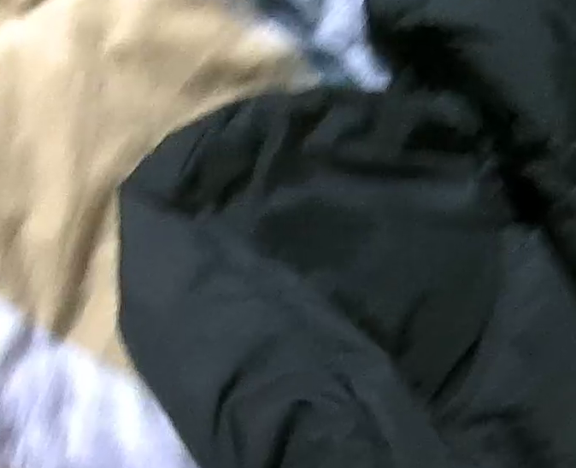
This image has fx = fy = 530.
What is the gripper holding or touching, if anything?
No gripper is visible in the photo, so nothing can be seen being held or touched by it.

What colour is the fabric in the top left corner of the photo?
The fabric in the top left corner is tan.

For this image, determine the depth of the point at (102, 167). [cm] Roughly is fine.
20 cm

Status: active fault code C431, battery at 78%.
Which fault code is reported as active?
Fault code C431.

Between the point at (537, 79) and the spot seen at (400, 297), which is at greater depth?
The point at (537, 79)

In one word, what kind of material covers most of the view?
Fabric

